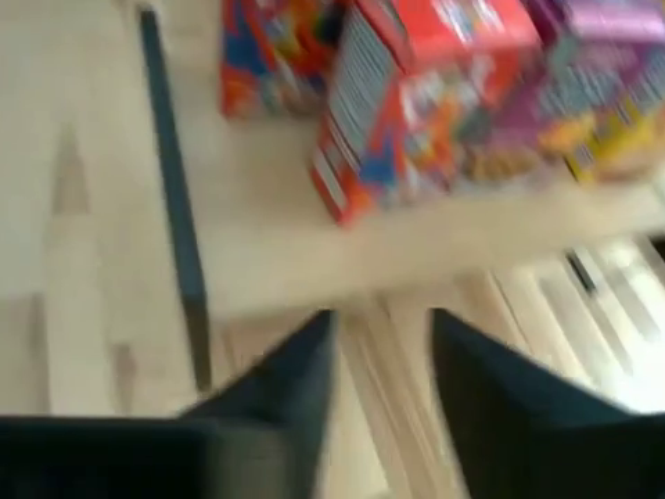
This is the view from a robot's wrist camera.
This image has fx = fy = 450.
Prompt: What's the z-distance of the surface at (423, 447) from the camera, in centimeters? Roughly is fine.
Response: 37 centimeters or so.

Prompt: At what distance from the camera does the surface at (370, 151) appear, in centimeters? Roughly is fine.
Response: Around 21 centimeters.

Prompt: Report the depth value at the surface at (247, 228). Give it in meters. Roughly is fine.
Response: I'd estimate 0.26 meters.

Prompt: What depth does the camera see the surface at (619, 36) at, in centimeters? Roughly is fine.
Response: I'd say 21 centimeters.

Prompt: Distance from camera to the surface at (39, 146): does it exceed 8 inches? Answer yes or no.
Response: yes

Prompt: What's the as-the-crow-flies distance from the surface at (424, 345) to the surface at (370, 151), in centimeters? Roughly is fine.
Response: Estimated: 25 centimeters.

